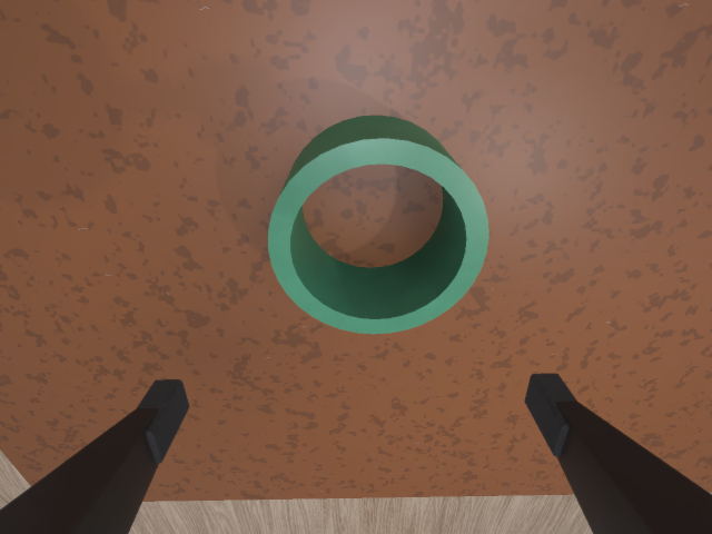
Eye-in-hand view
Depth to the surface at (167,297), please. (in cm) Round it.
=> 23 cm
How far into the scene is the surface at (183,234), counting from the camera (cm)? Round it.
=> 21 cm
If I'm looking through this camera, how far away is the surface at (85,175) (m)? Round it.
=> 0.19 m
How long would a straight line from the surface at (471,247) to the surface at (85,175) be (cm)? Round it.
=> 19 cm
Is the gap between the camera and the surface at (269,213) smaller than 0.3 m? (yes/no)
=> yes
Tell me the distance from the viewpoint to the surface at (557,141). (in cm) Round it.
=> 19 cm
